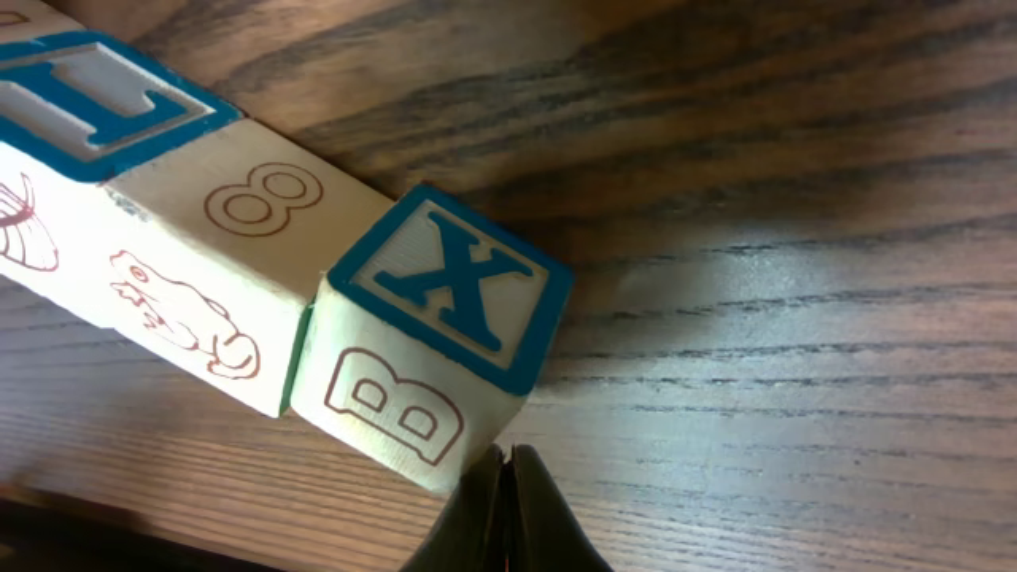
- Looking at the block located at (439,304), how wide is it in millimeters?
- About 31 millimetres.
